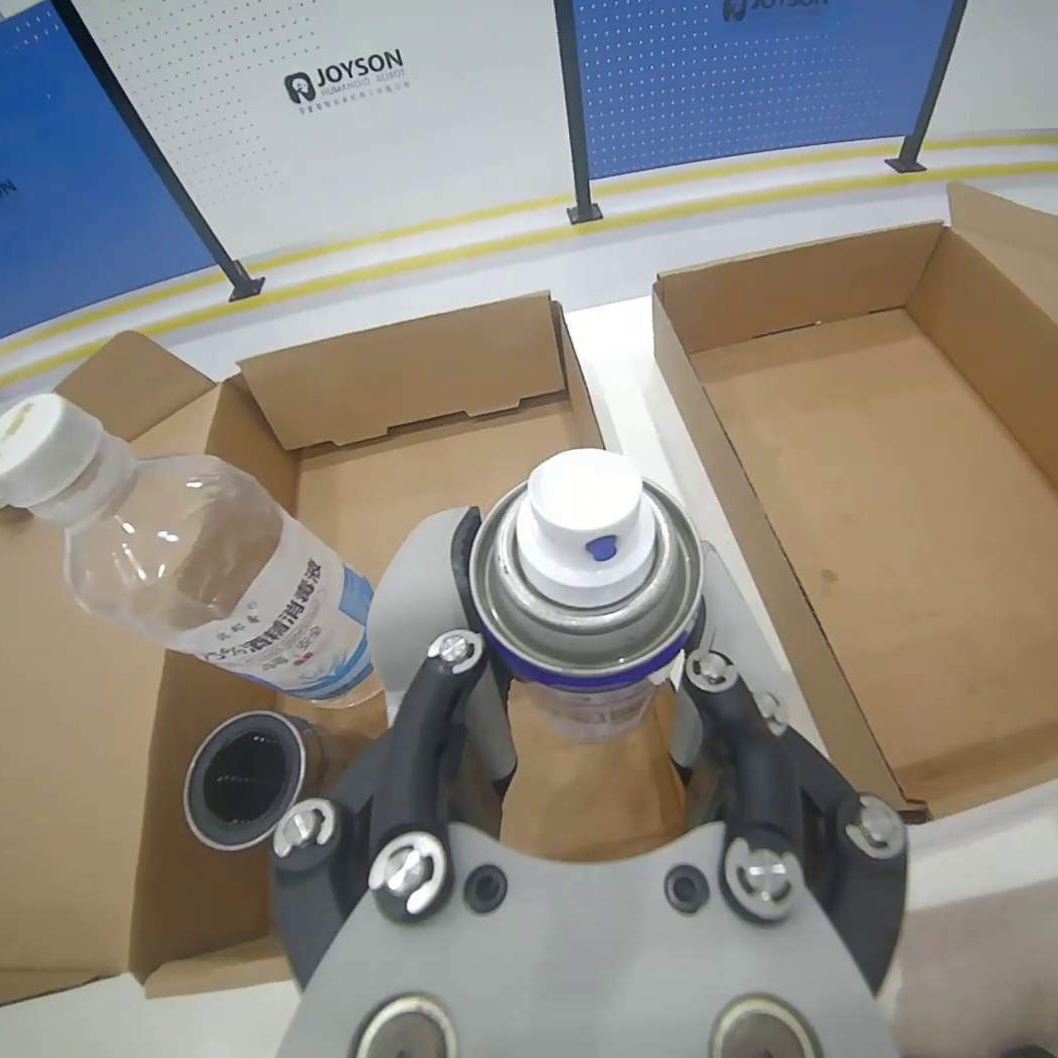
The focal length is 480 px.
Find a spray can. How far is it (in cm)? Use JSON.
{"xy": [586, 562], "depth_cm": 8.9}
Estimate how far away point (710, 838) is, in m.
0.065
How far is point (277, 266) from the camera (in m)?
1.954
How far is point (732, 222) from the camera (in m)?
1.840
